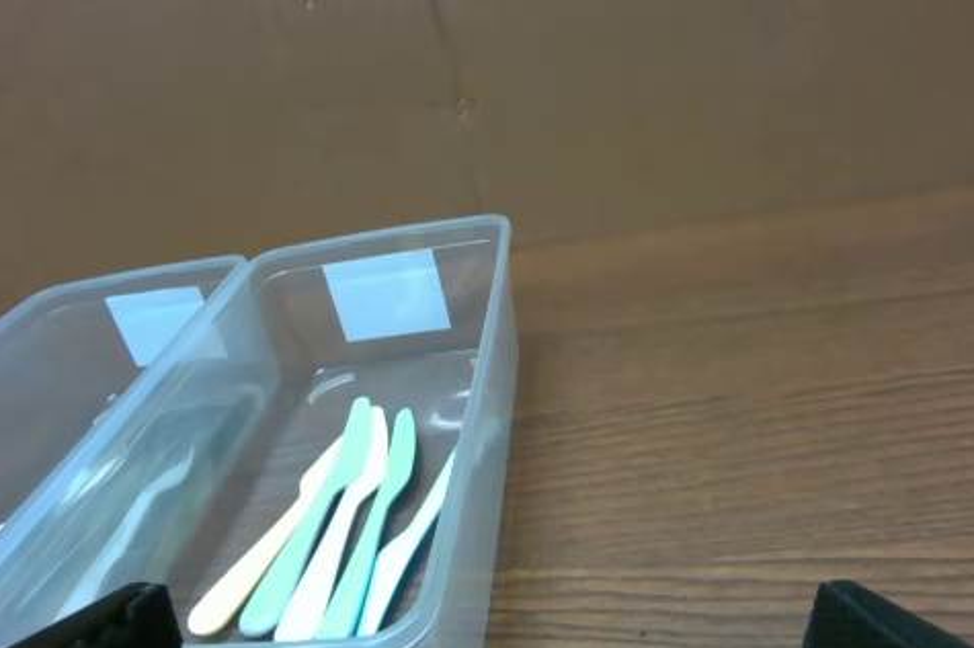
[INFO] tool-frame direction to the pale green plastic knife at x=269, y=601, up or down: down
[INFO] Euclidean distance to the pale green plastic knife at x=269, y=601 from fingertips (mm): 270
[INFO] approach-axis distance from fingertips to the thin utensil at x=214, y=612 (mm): 179
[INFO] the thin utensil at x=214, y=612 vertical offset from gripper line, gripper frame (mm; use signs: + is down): 179
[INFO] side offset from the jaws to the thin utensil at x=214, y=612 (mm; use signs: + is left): 137
